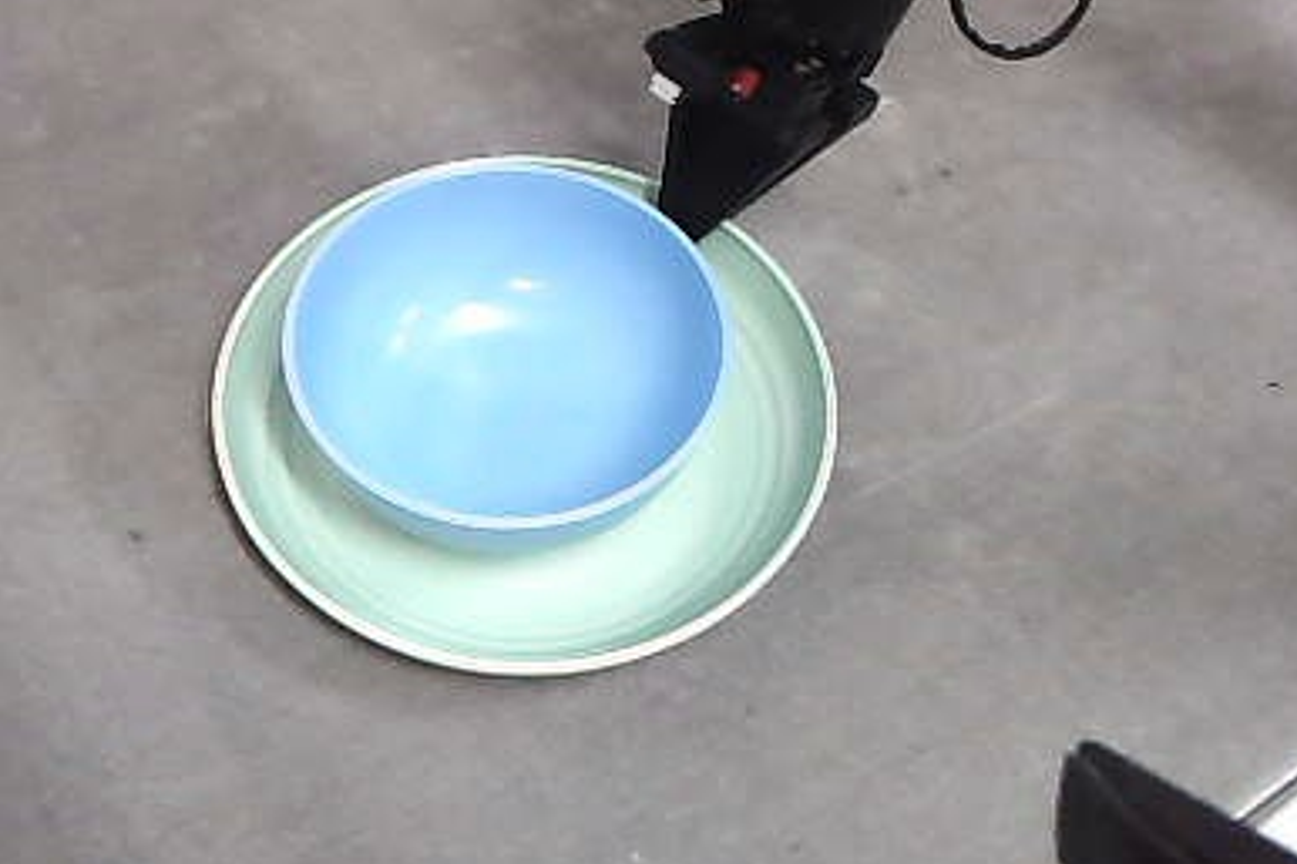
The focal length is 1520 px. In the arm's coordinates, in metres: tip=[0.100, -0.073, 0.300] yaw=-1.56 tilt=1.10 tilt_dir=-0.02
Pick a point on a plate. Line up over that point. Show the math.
Plate: pixel (630, 593)
Going straight down, the gripper lands: below the picture
Gap right in the picture ≈ 0.056 m
Gap up in the picture ≈ 0.220 m
Picture right, in the arm's axes = (cos(yaw), sin(yaw)) = (cos(-1.56), sin(-1.56)) = (0.011, -1.000)
Picture up, in the arm's axes = (-sin(yaw), cos(yaw)) = (1.000, 0.011)
Move = gap right · picture right + gap up · picture up = 0.056 · (0.011, -1.000) + 0.220 · (1.000, 0.011) = (0.221, -0.054) m
Goal = tip + move = (0.100, -0.073) + (0.221, -0.054) = (0.321, -0.127) m
Length of the move = √(0.221² + (-0.054)²) = 0.228 m
Lined up to begin with (within 0.02 m)? 0.228 ≥ 0.02, so no
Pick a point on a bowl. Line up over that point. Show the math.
Bowl: pixel (502, 334)
Going straight down, the gripper lands: below the picture
Gap right in the picture ≈ 0.015 m
Gap up in the picture ≈ 0.320 m
Picture right, in the arm's axes = (cos(yaw), sin(yaw)) = (cos(-1.56), sin(-1.56)) = (0.011, -1.000)
Picture up, in the arm's axes = (-sin(yaw), cos(yaw)) = (1.000, 0.011)
Move = gap right · picture right + gap up · picture up = 0.015 · (0.011, -1.000) + 0.320 · (1.000, 0.011) = (0.320, -0.011) m
Goal = tip + move = (0.100, -0.073) + (0.320, -0.011) = (0.420, -0.084) m
Length of the move = √(0.320² + (-0.011)²) = 0.320 m
Lined up to begin with (within 0.02 m)? 0.320 ≥ 0.02, so no
